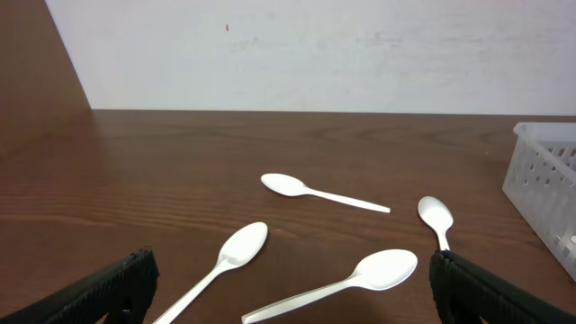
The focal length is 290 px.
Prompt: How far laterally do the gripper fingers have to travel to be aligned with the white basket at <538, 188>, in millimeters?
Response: right 261

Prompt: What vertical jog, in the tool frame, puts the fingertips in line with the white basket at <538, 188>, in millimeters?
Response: down 86

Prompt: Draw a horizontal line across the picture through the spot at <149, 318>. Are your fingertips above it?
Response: Yes.

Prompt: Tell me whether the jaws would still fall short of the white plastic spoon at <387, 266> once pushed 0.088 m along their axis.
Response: Yes.

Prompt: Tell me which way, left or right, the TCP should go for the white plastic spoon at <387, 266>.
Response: right

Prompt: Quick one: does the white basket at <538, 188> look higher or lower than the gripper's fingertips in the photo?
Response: Higher.

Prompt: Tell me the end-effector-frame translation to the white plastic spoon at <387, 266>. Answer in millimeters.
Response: right 92, down 137, forward 133

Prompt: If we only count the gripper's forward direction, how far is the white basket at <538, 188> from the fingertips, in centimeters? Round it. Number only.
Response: 19

